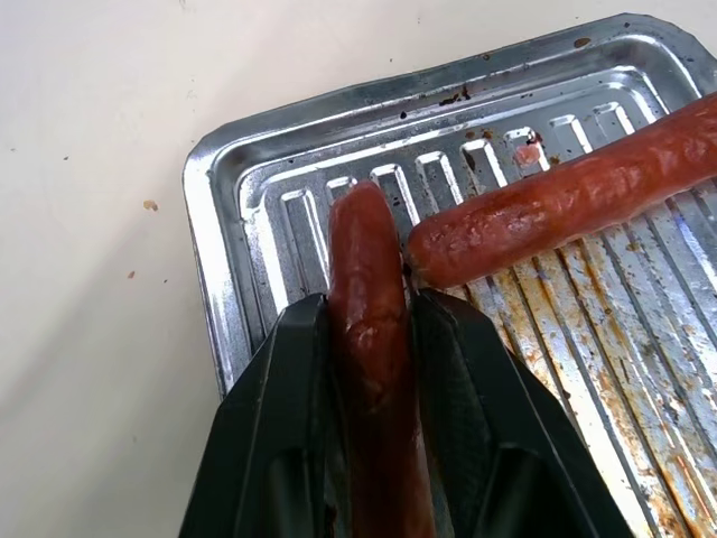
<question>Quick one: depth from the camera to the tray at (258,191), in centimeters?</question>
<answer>12 cm</answer>
